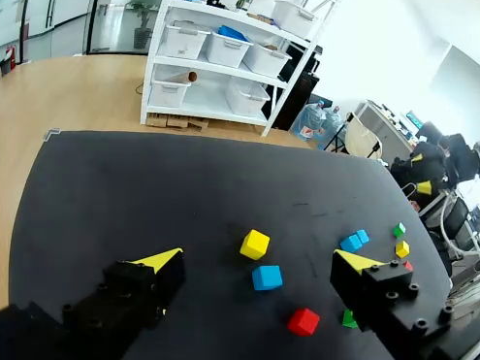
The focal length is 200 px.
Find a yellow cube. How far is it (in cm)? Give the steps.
Pixel: (255, 245)
Opposite edges: (243, 239), (266, 251)
Size in the image = √((266 − 243)² + (251 − 239)²) = 26 px
Actual size ≈ 3.6 cm
Depth = focal length × actual size / size in the image = 200 × 3.6 / 26 = 27.7 cm
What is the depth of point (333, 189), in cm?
50.5
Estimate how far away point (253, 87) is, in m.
1.728
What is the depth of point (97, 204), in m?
0.235
